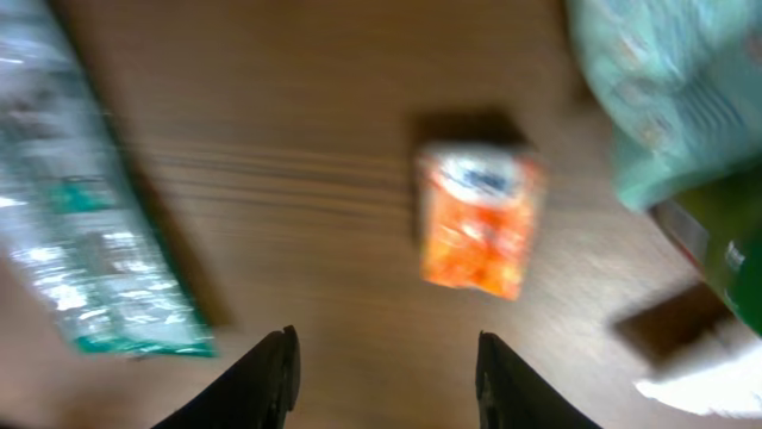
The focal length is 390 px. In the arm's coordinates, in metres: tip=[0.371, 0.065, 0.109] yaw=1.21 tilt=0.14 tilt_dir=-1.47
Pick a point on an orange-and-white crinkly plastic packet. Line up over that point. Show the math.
Orange-and-white crinkly plastic packet: at (482, 180)
Where the gripper would land: (408, 173)
Error right in the image ≈ 0.036 m
Error up in the image ≈ 0.005 m
Image right, in the arm's axes = (cos(yaw), sin(yaw)) = (cos(1.21), sin(1.21)) = (0.353, 0.936)
Image up, in the arm's axes = (-sin(yaw), cos(yaw)) = (-0.936, 0.353)
Move = error right · image right + error up · image up = 0.036 · (0.353, 0.936) + 0.005 · (-0.936, 0.353) = (0.008, 0.035) m
New position = tip + move = (0.371, 0.065) + (0.008, 0.035) = (0.379, 0.100) m
Distance to move = √(0.008² + 0.035²) = 0.036 m
Already lined up (within 0.02 m)? 0.036 ≥ 0.02, so no
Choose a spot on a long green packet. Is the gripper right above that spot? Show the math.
Long green packet: at (80, 237)
Where the gripper would land: (408, 173)
Error right in the image ≈ -0.202 m
Error up in the image ≈ -0.052 m
Image right, in the arm's axes = (cos(yaw), sin(yaw)) = (cos(1.21), sin(1.21)) = (0.353, 0.936)
Image up, in the arm's axes = (-sin(yaw), cos(yaw)) = (-0.936, 0.353)
Move = error right · image right + error up · image up = -0.202 · (0.353, 0.936) + (-0.052) · (-0.936, 0.353) = (-0.023, -0.207) m
New position = tip + move = (0.371, 0.065) + (-0.023, -0.207) = (0.348, -0.142) m
Distance to move = √((-0.023)² + (-0.207)²) = 0.208 m
Lined up (within 0.02 m)? 0.208 ≥ 0.02, so no
